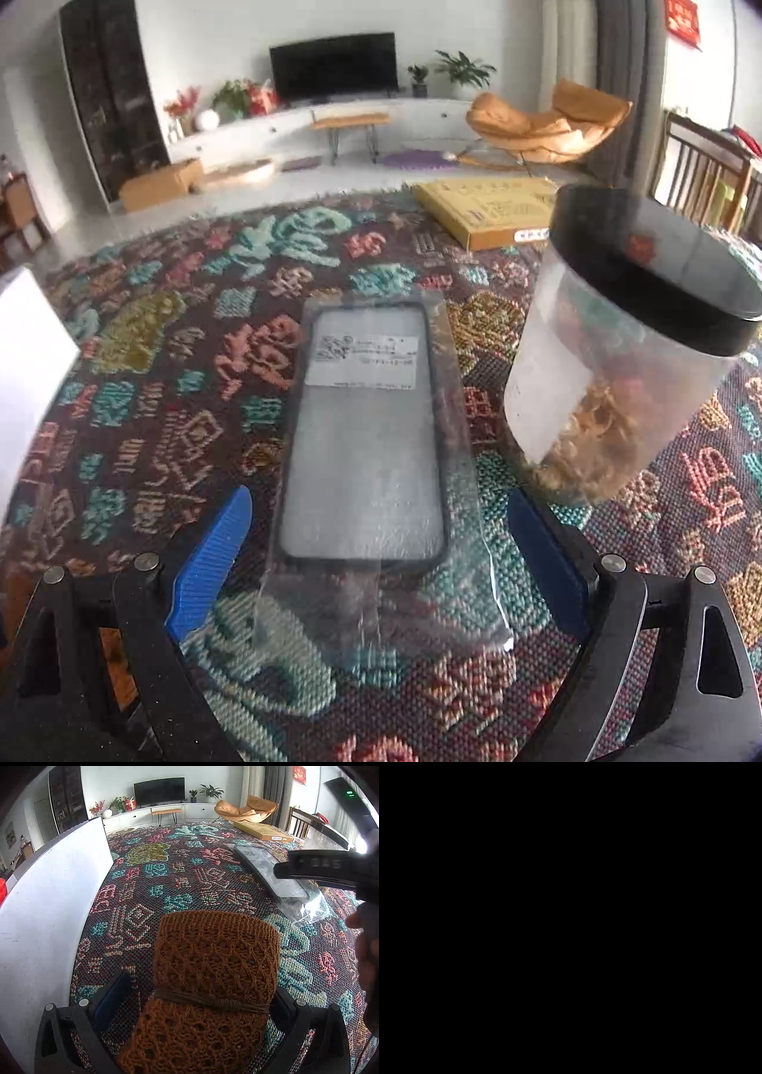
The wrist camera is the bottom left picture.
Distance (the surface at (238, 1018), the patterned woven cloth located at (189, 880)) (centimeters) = 16.4
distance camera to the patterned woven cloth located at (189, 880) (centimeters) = 18.1
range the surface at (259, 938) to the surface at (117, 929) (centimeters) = 13.0
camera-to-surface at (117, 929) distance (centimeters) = 13.6
